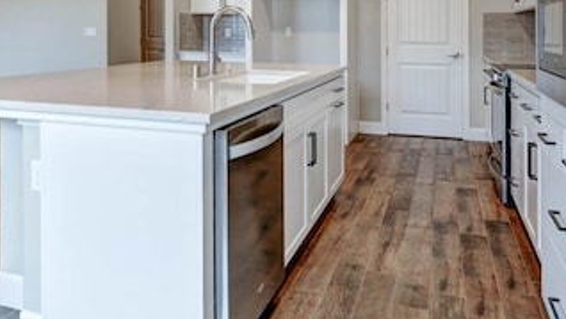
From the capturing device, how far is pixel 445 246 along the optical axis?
133 inches

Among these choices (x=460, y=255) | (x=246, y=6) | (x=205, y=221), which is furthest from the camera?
(x=246, y=6)

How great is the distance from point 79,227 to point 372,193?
9.60 feet

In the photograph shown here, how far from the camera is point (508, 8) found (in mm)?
6636

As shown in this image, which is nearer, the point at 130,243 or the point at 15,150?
the point at 130,243

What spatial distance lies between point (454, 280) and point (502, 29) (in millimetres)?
4500

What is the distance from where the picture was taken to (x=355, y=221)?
12.6 ft

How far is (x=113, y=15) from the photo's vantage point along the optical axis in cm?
905

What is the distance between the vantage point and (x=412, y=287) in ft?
9.21

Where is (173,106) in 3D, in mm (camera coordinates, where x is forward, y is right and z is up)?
(1864, -323, 157)

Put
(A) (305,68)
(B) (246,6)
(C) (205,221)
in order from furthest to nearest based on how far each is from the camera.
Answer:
(B) (246,6) > (A) (305,68) > (C) (205,221)

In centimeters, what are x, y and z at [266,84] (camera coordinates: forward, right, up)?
(270, -7, 32)

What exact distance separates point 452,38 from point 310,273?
463 cm

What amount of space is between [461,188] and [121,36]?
6316 mm

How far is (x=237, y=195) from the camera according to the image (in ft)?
6.59

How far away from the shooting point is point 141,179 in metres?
1.83

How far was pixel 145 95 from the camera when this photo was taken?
2.13 meters

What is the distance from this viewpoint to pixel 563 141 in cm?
198

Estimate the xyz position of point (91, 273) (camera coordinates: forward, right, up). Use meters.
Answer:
(1.94, -0.59, -0.35)

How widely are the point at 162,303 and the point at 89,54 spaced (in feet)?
25.4

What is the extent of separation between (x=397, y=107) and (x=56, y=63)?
5101mm

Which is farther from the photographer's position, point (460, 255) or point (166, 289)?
point (460, 255)
